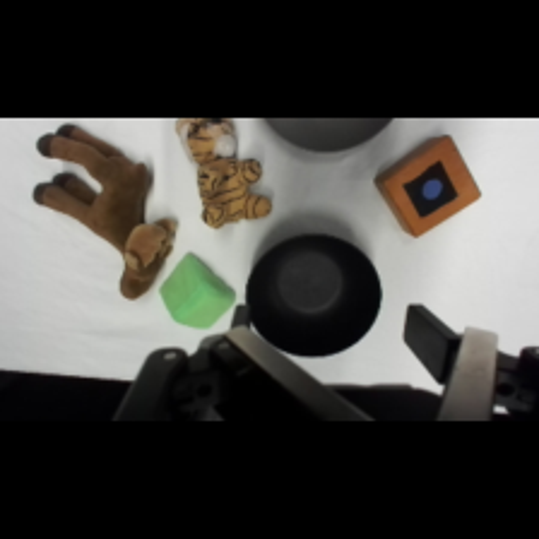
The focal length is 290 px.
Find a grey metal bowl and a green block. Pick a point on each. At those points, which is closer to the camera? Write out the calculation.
Grey metal bowl: at (326, 131), depth ≈ 36.4 cm
Green block: at (196, 292), depth ≈ 40.6 cm
Comparison: 36.4 < 40.6
Closer to the camera: grey metal bowl
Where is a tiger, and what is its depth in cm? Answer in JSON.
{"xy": [224, 174], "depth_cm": 34.6}
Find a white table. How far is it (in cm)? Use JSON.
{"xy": [73, 314], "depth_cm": 47.6}
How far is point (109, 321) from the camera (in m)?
0.479
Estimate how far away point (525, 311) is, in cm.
44.4
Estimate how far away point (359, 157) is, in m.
0.385
